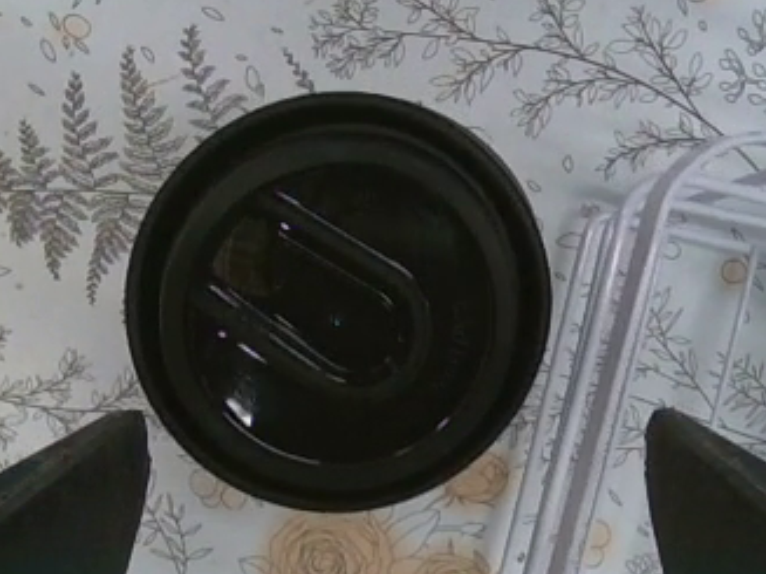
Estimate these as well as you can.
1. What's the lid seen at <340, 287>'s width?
3 inches
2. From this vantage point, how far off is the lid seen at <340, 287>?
7 inches
